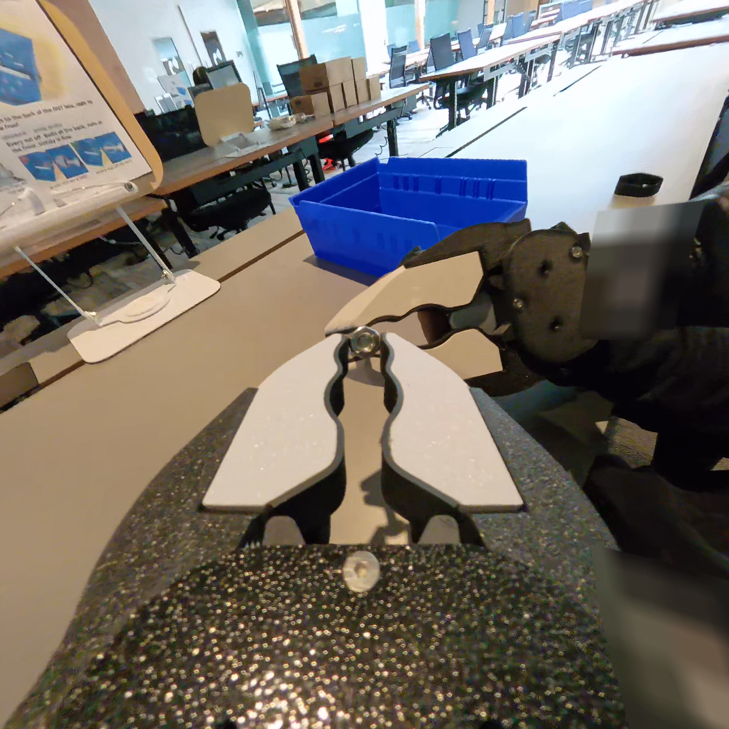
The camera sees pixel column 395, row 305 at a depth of 6.3 inches.
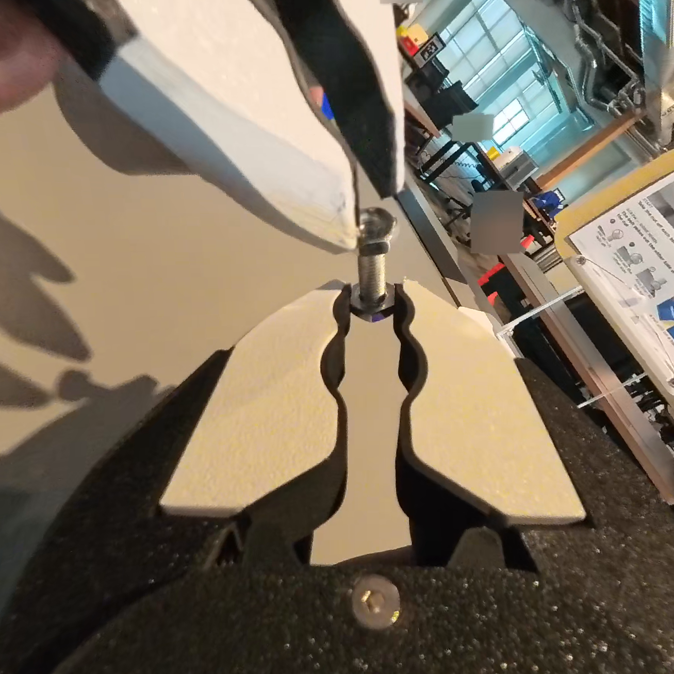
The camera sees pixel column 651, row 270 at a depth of 20.1 inches.
